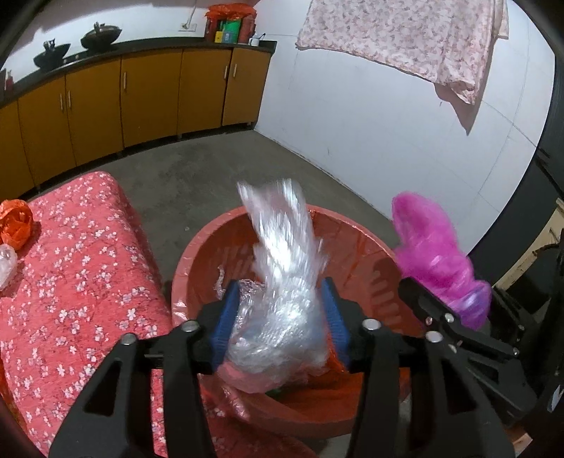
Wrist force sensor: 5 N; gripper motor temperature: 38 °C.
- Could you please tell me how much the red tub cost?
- Sorry, the photo can't show its price.
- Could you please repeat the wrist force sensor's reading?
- It reads 5 N.
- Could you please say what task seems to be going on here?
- Apparently putting crumpled bags into a tub.
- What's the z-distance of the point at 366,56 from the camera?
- 87cm.
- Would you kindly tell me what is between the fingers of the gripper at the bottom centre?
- A crumpled, whitish plastic-like item.
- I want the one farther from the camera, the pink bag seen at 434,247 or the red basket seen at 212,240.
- The red basket.
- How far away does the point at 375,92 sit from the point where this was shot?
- 94cm.
